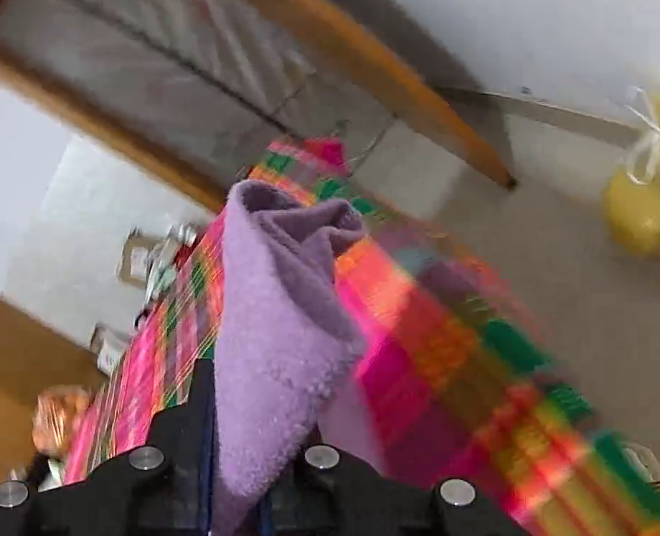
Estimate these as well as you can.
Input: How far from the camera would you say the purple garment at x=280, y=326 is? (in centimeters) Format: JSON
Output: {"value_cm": 9}
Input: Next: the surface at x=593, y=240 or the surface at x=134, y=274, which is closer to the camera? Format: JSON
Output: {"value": "surface at x=593, y=240"}
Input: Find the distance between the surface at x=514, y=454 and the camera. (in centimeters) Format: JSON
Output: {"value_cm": 14}
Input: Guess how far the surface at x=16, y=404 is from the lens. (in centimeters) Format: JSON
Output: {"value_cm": 135}
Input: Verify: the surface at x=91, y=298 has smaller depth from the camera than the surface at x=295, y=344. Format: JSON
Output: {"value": false}
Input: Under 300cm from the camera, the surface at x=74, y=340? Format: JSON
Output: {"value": true}
